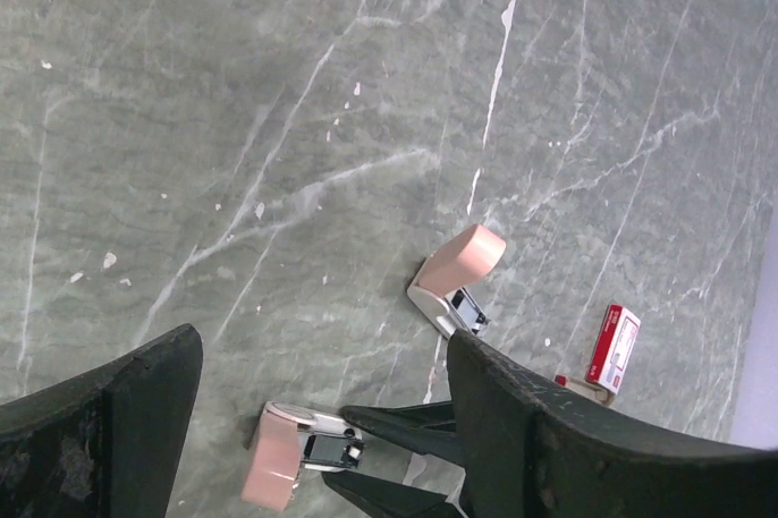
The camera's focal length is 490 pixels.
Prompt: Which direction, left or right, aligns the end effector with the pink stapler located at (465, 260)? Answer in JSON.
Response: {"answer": "right"}

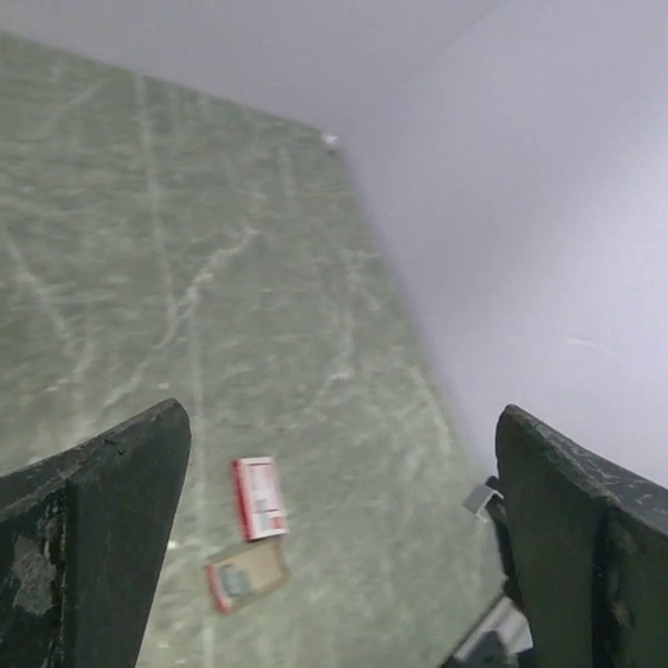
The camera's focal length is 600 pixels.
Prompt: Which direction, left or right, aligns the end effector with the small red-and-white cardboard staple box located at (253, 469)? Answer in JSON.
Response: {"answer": "left"}

